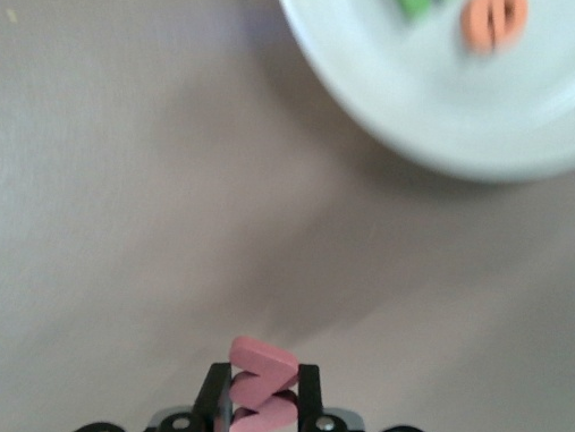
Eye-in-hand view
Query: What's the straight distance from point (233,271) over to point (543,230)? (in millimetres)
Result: approx 151 millimetres
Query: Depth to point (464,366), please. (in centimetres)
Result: The camera is 22.1 centimetres from point (464,366).
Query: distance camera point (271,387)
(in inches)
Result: It's roughly 5.7 inches from the lens.
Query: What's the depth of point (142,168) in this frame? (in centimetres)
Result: Its depth is about 17.6 centimetres.
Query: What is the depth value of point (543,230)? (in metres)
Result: Looks like 0.210 metres.
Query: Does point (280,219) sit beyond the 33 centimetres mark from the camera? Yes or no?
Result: no
